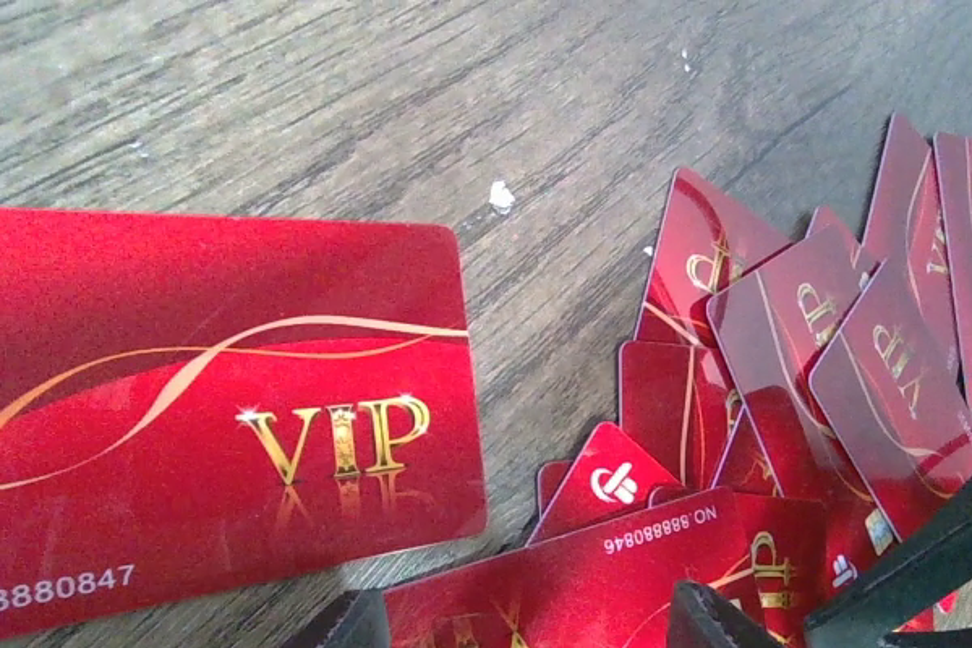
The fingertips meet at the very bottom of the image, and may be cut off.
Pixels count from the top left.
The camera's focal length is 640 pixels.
> Depth to the numbered red card at <677, 397>, please. In m, please.
about 0.133 m
> Fingertips: closer than 0.03 m to the red credit card at <268, 397>? Return a boolean.
false
> Left/right offset of the numbered red card at <677, 397> with respect to the end effector? In m, please.
right by 0.031 m
> In the robot's wrist image, does the tool tip move up or down to aim at the numbered red card at <677, 397>?
up
